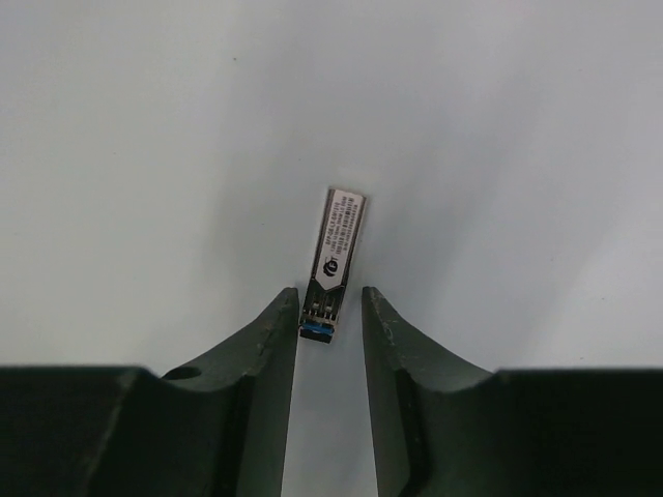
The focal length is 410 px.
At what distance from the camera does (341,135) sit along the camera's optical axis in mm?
125

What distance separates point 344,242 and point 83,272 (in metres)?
0.10

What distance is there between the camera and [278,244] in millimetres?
143

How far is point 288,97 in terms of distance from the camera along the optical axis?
4.81 inches

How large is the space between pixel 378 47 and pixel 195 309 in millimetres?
114

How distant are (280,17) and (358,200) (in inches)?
2.27

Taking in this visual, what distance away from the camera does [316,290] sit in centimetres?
14.5

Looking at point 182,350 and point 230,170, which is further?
point 182,350

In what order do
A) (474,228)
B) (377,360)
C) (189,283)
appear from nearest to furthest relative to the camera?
1. (377,360)
2. (474,228)
3. (189,283)

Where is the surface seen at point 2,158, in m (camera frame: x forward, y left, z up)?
(0.142, 0.118, 0.033)

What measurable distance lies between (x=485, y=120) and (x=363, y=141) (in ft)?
0.12

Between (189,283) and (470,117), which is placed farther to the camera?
(189,283)

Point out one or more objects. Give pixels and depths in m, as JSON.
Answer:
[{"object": "counter", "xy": [156, 155], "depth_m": 0.135}]

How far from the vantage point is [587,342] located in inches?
5.65

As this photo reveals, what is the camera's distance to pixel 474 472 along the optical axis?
0.05 metres

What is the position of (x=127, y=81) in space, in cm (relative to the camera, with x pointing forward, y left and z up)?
(12.6, 6.5, 5.4)

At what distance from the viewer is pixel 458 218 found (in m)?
0.13

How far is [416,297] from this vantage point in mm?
144
